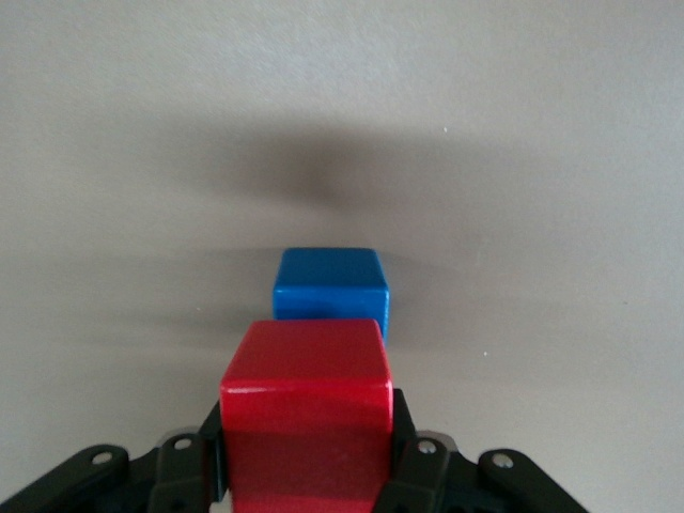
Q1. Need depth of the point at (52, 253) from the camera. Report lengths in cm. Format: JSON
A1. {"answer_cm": 21.1}

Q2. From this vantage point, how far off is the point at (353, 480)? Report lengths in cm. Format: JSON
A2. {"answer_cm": 12.2}

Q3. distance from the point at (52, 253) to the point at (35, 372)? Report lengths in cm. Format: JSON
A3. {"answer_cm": 7.8}

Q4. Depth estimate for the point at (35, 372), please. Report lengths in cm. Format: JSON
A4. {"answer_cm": 23.6}

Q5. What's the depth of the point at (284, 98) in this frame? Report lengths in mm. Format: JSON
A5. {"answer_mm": 190}

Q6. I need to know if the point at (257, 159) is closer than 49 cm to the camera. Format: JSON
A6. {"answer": true}

